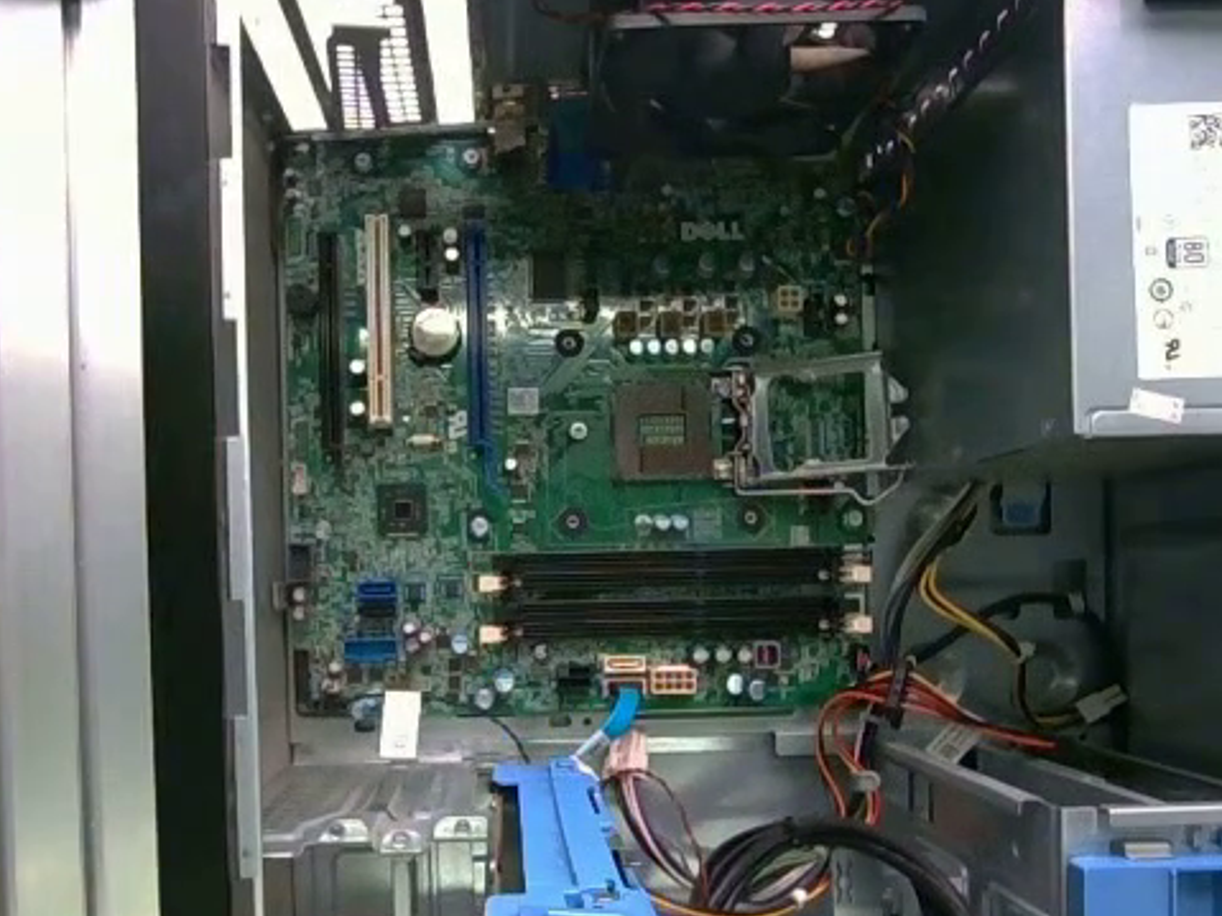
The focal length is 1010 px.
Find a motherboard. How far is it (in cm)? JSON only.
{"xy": [595, 427], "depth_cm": 42.4}
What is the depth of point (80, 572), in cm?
44.4
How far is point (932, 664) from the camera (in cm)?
43.5
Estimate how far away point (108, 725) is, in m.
0.45
